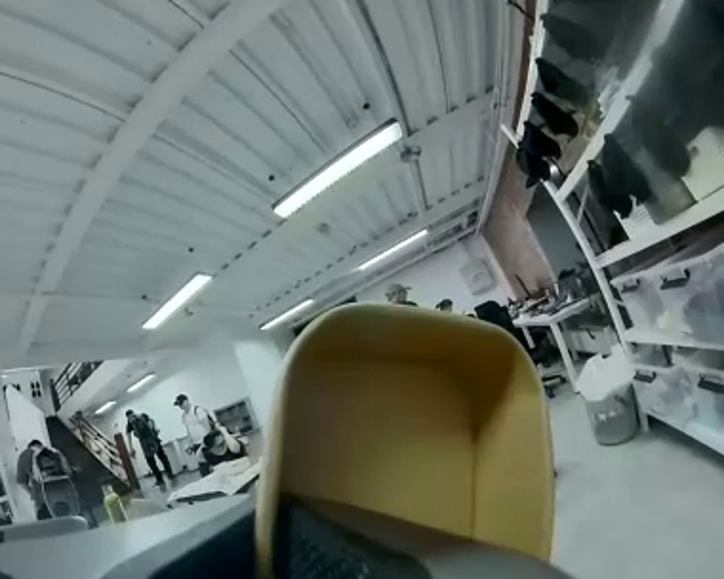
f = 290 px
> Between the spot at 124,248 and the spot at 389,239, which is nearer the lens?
The spot at 124,248
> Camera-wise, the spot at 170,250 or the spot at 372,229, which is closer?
The spot at 170,250
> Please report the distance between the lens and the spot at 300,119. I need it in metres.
2.22 metres
